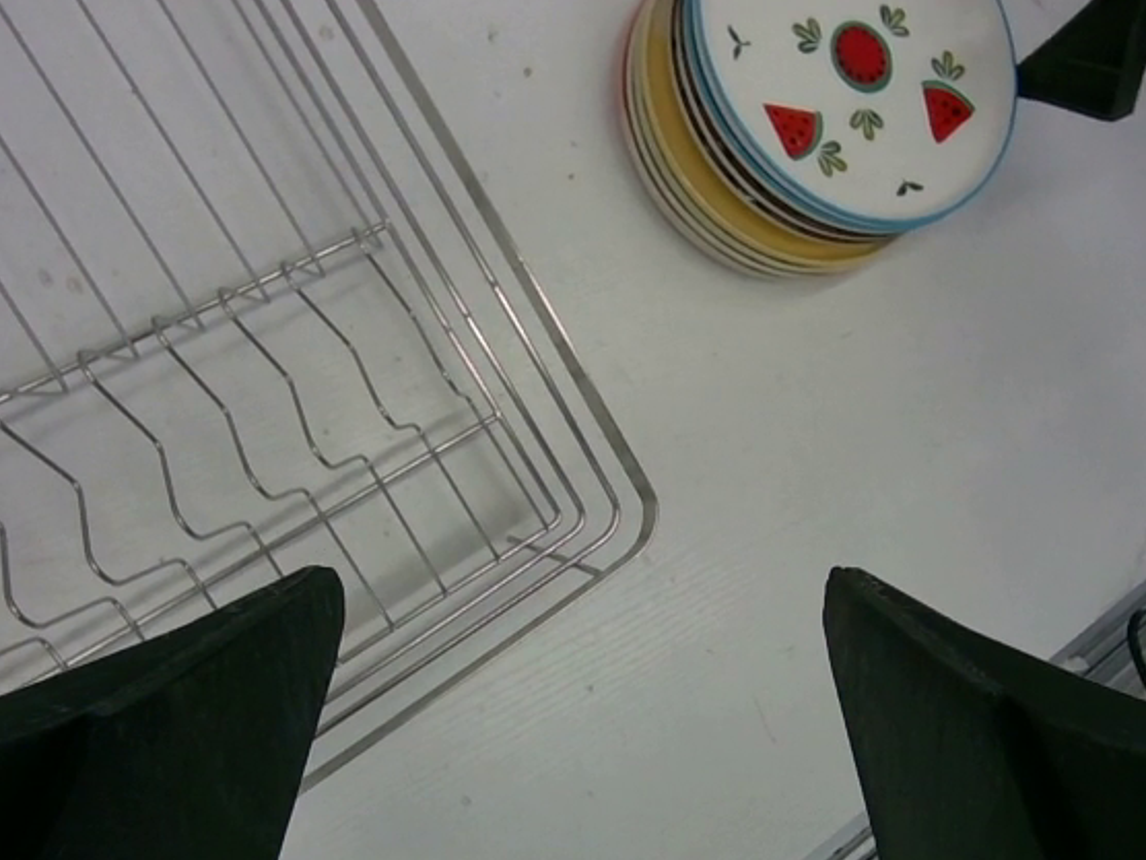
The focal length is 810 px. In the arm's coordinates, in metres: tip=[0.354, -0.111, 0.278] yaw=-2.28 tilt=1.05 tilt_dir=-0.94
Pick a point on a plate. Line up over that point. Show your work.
Plate: at (864, 102)
Spot straight below the gripper: (395, 590)
Offset right in the picture ≈ 0.235 m
Offset up in the picture ≈ 0.267 m
Picture right, in the arm's axes = (cos(yaw), sin(yaw)) = (cos(-2.28), sin(-2.28)) = (-0.651, -0.759)
Picture up, in the arm's axes = (-sin(yaw), cos(yaw)) = (0.759, -0.651)
Move = offset right * picture right + offset up * picture up = 0.235 * (-0.651, -0.759) + 0.267 * (0.759, -0.651) = (0.050, -0.352) m
Goal = tip + move = (0.354, -0.111) + (0.050, -0.352) = (0.404, -0.463) m
Distance to move = sqrt(0.050^2 + (-0.352)^2) = 0.356 m
Lined up already (within 0.02 m)? 0.356 >= 0.02, so no
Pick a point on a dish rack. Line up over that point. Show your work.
Dish rack: at (256, 341)
Spot straight below the gripper: (395, 590)
Offset right in the picture ≈ -0.071 m
Offset up in the picture ≈ 0.116 m
Picture right, in the arm's axes = (cos(yaw), sin(yaw)) = (cos(-2.28), sin(-2.28)) = (-0.651, -0.759)
Picture up, in the arm's axes = (-sin(yaw), cos(yaw)) = (0.759, -0.651)
Move = offset right * picture right + offset up * picture up = -0.071 * (-0.651, -0.759) + 0.116 * (0.759, -0.651) = (0.134, -0.022) m
Goal = tip + move = (0.354, -0.111) + (0.134, -0.022) = (0.488, -0.133) m
Distance to move = sqrt(0.134^2 + (-0.022)^2) = 0.136 m
Lined up already (within 0.02 m)? 0.136 >= 0.02, so no
